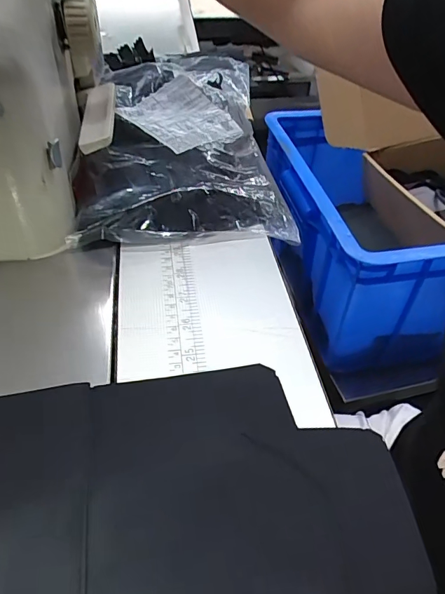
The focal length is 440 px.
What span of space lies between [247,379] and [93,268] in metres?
0.165

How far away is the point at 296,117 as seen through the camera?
0.679m

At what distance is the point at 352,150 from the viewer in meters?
0.730

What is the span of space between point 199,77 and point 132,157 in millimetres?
243

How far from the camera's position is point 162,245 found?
348 mm

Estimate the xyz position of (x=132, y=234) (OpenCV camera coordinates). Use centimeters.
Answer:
(-7.0, -4.8, 34.1)

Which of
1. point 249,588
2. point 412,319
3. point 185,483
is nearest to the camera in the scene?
point 249,588

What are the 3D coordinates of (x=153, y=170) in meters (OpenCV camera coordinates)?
(-0.055, -0.102, 0.357)

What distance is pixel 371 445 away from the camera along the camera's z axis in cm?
23.5

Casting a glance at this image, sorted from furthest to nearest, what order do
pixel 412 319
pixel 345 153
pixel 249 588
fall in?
pixel 345 153 > pixel 412 319 > pixel 249 588

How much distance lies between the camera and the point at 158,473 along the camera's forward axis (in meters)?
0.221

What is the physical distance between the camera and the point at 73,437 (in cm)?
23.0

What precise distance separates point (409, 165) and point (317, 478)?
648mm

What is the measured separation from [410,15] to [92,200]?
0.248 m

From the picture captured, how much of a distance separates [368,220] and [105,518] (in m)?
0.605

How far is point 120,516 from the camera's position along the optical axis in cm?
20.5

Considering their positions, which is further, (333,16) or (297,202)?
(297,202)

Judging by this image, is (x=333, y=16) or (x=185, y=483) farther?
(x=333, y=16)

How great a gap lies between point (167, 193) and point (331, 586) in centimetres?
26.9

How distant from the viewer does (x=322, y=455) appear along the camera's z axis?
0.232m

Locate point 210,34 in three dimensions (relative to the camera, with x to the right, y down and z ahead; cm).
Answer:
(-2.3, -50.8, 84.9)

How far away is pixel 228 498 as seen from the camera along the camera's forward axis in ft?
0.706

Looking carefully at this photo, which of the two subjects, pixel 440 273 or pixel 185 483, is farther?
pixel 440 273
